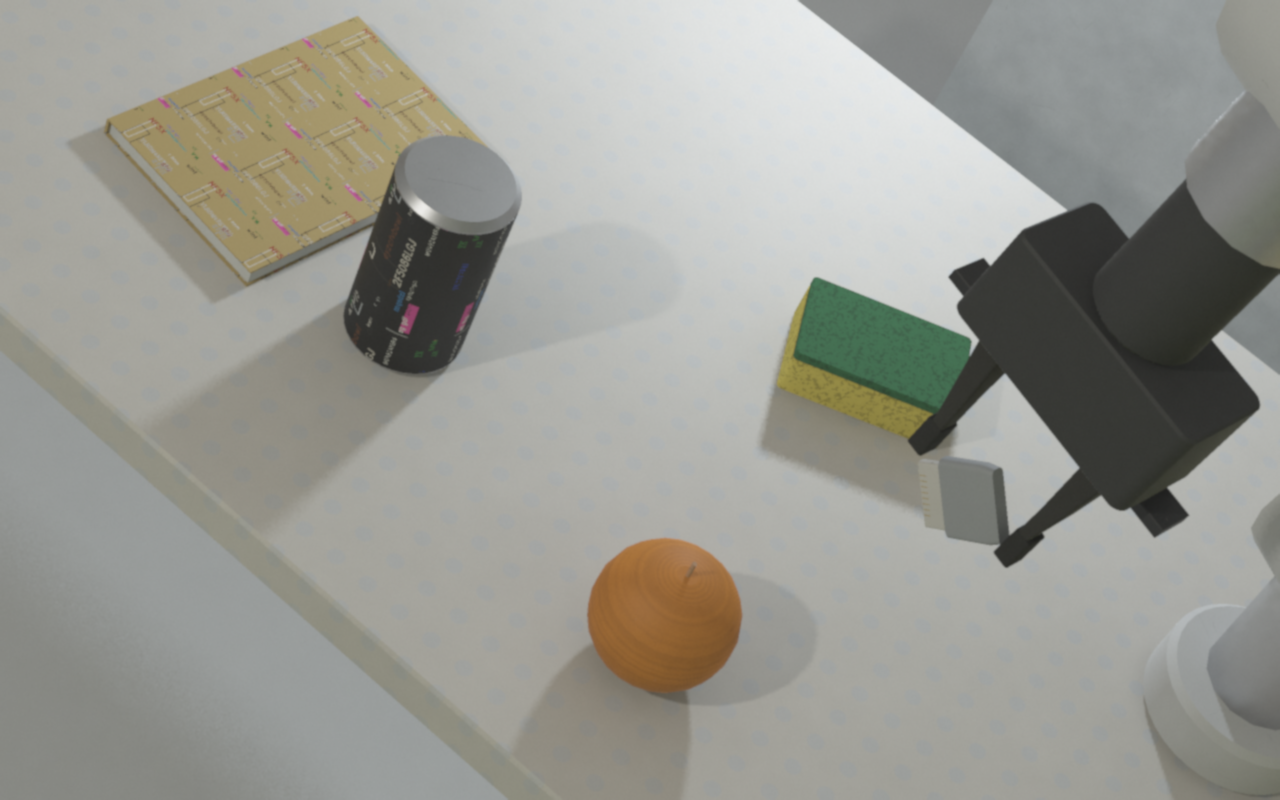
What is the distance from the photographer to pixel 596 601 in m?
1.241

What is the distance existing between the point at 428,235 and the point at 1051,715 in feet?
1.358

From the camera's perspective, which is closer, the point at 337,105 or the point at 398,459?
the point at 398,459

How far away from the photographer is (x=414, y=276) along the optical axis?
1286 millimetres

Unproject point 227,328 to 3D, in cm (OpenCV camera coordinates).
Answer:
(-21.5, -3.7, 132.8)

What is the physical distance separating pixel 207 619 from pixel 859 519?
0.923 m

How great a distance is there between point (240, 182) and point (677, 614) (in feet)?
1.173

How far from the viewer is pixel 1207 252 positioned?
90.2cm

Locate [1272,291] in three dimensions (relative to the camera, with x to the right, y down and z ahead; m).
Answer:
(0.642, -0.110, 2.585)

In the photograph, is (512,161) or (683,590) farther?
(512,161)

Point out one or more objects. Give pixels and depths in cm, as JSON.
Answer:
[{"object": "plug", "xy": [964, 499], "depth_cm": 104.5}, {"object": "sponge", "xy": [869, 358], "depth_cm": 141.7}]

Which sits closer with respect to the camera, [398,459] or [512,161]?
[398,459]

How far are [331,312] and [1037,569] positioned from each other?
41.1 centimetres

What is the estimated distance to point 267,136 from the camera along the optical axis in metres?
1.405

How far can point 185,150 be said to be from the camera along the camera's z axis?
1.380 metres

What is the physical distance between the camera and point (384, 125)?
1.440 meters

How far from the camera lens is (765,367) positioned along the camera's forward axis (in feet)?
4.704

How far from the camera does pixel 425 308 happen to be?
4.270 feet
